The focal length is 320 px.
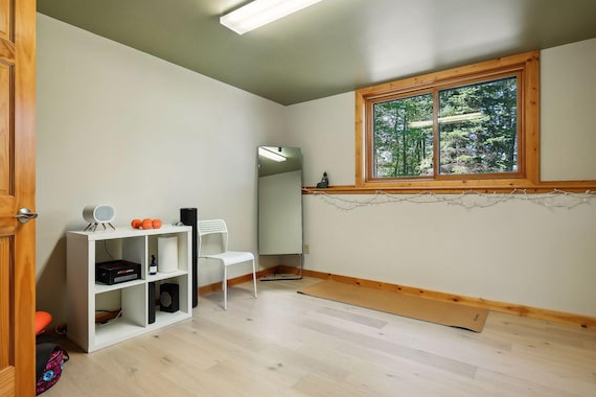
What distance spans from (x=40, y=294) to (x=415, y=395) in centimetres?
259

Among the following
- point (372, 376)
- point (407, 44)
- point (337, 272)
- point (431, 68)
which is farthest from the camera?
point (337, 272)

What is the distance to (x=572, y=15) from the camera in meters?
2.20

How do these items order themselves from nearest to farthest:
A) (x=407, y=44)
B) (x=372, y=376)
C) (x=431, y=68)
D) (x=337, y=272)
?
1. (x=372, y=376)
2. (x=407, y=44)
3. (x=431, y=68)
4. (x=337, y=272)

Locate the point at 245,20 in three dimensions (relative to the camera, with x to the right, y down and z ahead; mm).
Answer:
(-387, -1314, 2331)

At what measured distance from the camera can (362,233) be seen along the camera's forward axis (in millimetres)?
3776

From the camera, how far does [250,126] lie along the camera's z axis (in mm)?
3986

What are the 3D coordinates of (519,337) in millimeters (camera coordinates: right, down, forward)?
(1659, 1045, 2361)

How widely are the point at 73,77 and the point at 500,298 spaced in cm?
408

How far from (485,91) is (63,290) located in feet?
13.5

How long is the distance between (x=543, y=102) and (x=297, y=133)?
2.73m

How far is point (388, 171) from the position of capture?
3787mm

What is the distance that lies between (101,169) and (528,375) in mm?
3333

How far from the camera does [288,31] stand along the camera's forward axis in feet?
8.15

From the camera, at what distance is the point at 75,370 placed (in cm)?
192

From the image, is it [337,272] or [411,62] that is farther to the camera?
[337,272]

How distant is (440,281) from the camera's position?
3.23 m

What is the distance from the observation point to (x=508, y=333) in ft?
7.99

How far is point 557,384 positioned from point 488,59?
266cm

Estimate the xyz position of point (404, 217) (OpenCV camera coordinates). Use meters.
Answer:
(1.17, 0.21, 3.46)

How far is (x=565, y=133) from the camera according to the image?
267cm

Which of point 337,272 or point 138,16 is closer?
point 138,16

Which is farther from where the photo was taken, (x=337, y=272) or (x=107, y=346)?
(x=337, y=272)
